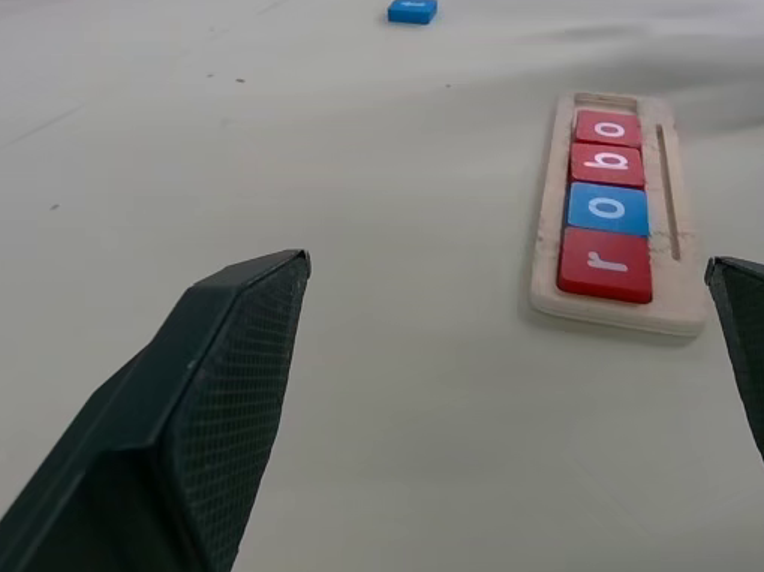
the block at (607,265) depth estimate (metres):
0.200
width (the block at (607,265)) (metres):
0.030
